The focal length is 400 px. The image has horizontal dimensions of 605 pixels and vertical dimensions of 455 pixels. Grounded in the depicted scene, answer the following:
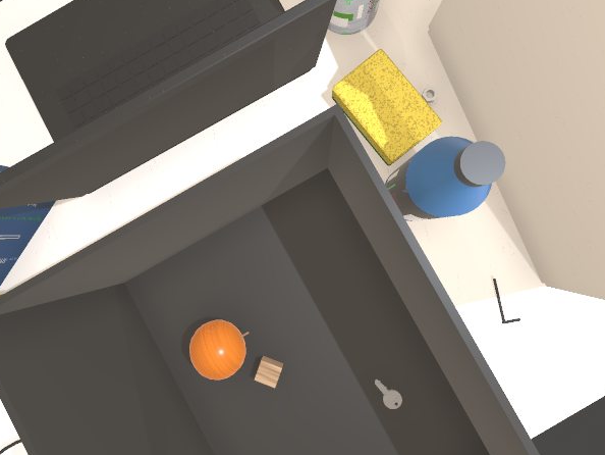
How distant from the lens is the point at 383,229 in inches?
12.82

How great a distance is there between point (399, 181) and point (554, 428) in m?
1.301

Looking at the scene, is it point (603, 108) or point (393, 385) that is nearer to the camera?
point (603, 108)

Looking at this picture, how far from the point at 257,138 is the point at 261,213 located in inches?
3.69

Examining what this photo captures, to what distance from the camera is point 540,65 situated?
0.321 metres

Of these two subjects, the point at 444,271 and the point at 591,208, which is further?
the point at 444,271

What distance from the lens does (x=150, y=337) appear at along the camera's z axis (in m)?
0.480

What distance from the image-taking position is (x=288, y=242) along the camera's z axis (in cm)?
48.1

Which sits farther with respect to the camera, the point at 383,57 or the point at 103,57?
the point at 103,57

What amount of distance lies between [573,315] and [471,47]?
0.326 metres

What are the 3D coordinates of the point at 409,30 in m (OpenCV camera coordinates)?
(0.131, -0.240, 0.481)

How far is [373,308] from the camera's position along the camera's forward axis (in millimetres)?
475

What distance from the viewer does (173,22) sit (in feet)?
1.578

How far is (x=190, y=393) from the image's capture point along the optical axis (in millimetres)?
483

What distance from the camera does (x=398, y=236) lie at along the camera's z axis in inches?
10.97

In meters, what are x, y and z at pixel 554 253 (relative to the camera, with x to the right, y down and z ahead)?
(0.262, 0.027, 0.418)

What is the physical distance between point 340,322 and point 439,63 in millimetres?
334
